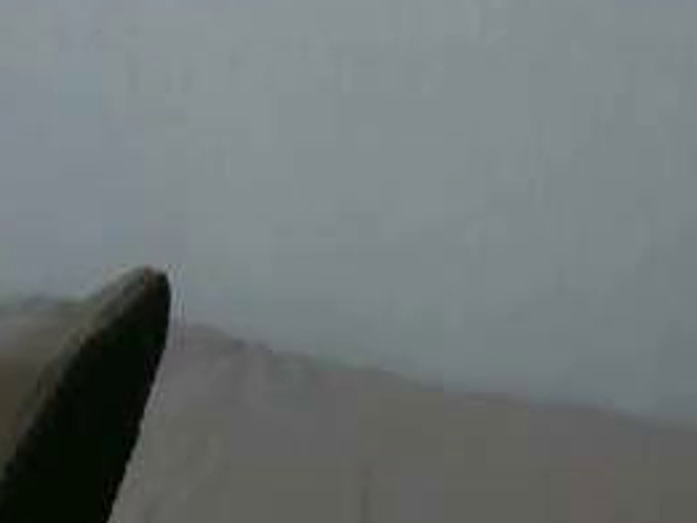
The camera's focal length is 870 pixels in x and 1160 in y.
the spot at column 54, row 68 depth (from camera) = 81.7 cm
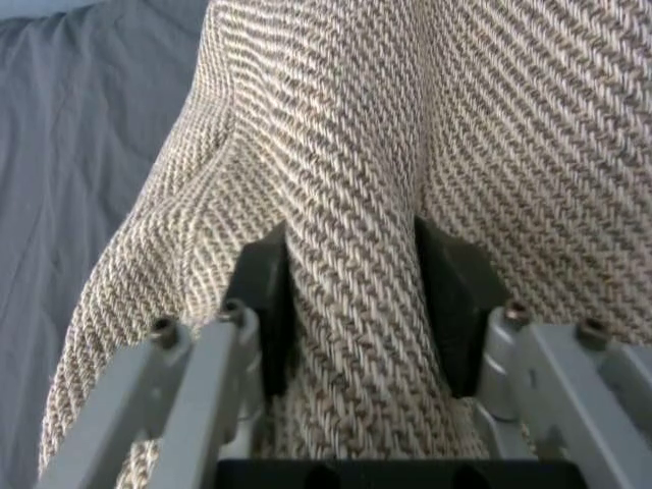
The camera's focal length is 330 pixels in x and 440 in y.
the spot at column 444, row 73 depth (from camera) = 16.2 cm
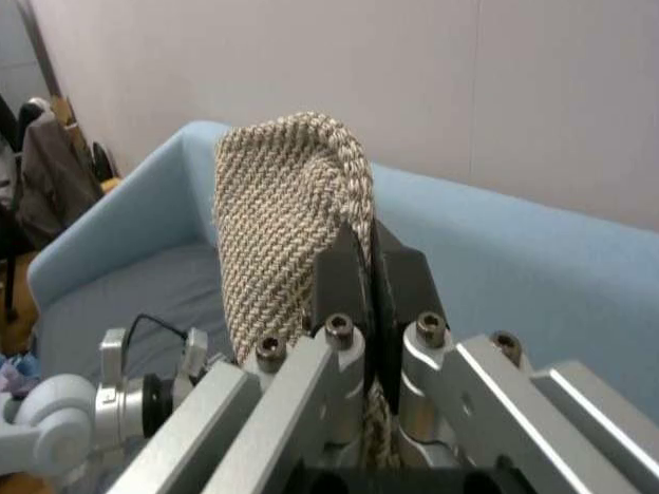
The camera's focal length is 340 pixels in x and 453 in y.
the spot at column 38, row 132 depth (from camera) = 150.2 cm
